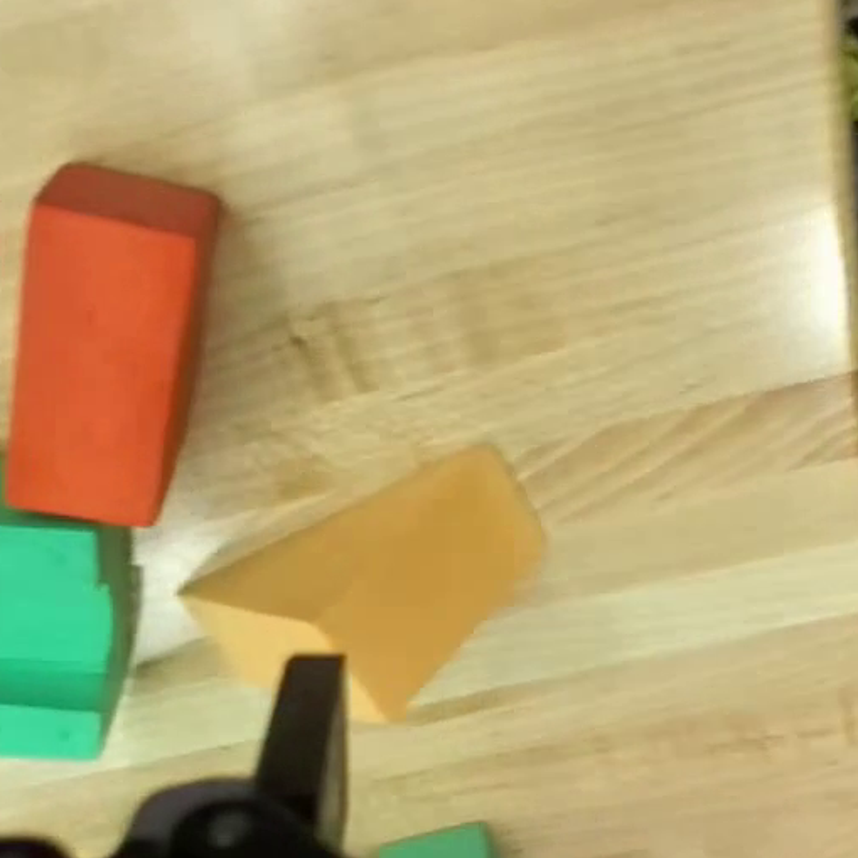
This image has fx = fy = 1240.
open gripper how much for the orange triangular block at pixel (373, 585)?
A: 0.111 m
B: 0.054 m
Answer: B
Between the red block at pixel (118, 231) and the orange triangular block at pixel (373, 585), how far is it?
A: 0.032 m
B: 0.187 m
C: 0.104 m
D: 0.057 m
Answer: C
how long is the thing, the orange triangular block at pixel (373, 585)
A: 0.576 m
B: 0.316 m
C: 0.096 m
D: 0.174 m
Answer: C
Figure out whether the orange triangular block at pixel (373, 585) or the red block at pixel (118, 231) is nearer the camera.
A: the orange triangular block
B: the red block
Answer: B
